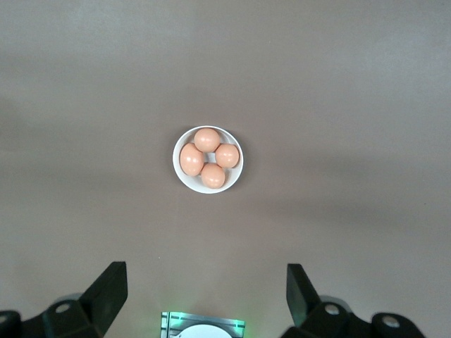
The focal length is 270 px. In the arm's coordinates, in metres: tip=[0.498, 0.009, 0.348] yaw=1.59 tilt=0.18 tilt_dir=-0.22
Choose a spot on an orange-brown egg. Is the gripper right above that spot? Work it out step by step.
Orange-brown egg: at (213, 176)
Spot straight below the gripper: (226, 152)
Error right in the picture ≈ -0.022 m
Error up in the picture ≈ -0.041 m
Picture right, in the arm's axes = (cos(yaw), sin(yaw)) = (cos(1.59), sin(1.59)) = (-0.019, 1.000)
Picture up, in the arm's axes = (-sin(yaw), cos(yaw)) = (-1.000, -0.019)
Move = error right × picture right + error up × picture up = -0.022 × (-0.019, 1.000) + (-0.041) × (-1.000, -0.019) = (0.041, -0.021) m
New position = tip + move = (0.498, 0.009) + (0.041, -0.021) = (0.539, -0.012) m
Distance to move = √(0.041² + (-0.021)²) = 0.046 m
Lined up (within 0.02 m)? 0.046 ≥ 0.02, so no
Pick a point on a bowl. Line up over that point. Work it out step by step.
Bowl: at (193, 182)
Spot straight below the gripper: (226, 152)
Error right in the picture ≈ -0.060 m
Error up in the picture ≈ -0.058 m
Picture right, in the arm's axes = (cos(yaw), sin(yaw)) = (cos(1.59), sin(1.59)) = (-0.019, 1.000)
Picture up, in the arm's axes = (-sin(yaw), cos(yaw)) = (-1.000, -0.019)
Move = error right × picture right + error up × picture up = -0.060 × (-0.019, 1.000) + (-0.058) × (-1.000, -0.019) = (0.059, -0.059) m
New position = tip + move = (0.498, 0.009) + (0.059, -0.059) = (0.557, -0.050) m
Distance to move = √(0.059² + (-0.059)²) = 0.083 m
Lined up to begin with (within 0.02 m)? 0.083 ≥ 0.02, so no
